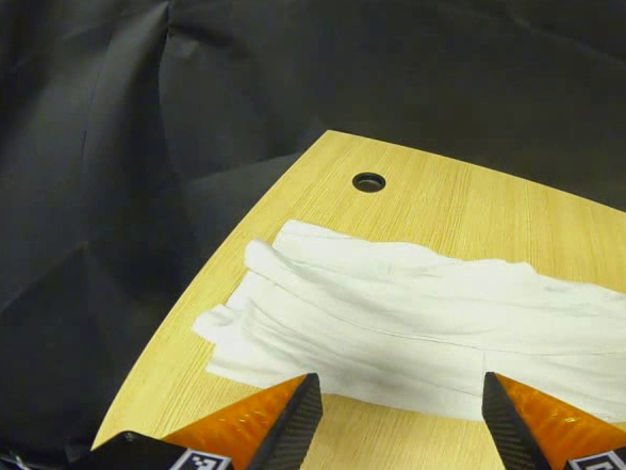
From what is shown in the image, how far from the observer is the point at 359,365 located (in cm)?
35.3

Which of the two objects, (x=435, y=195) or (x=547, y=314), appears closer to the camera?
(x=547, y=314)

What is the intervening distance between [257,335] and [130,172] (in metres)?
0.44

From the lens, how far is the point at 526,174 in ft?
1.73

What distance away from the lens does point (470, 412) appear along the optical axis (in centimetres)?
29.5

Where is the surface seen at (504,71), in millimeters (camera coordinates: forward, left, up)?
(396, -267, 285)

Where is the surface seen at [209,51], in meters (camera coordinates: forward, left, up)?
(0.501, 0.205, 0.354)

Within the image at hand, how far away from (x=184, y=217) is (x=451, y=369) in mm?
641

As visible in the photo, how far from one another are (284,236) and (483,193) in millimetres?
350

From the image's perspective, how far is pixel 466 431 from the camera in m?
0.28

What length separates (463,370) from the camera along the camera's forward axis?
33.1 cm

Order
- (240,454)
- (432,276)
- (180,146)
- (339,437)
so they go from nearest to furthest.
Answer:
(240,454) → (339,437) → (432,276) → (180,146)

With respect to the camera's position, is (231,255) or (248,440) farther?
(231,255)

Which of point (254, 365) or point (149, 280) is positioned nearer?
point (254, 365)

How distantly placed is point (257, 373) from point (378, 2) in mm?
585

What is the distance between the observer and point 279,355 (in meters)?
0.36

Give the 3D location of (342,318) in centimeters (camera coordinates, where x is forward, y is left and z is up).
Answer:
(39.3, -3.2, -11.2)

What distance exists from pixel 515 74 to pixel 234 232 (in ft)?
1.64

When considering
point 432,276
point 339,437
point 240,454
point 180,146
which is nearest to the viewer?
point 240,454

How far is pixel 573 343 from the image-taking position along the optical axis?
0.32 m

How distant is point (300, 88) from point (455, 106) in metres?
0.28

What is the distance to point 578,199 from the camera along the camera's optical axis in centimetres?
50.8

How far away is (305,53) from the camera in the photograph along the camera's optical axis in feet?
1.71
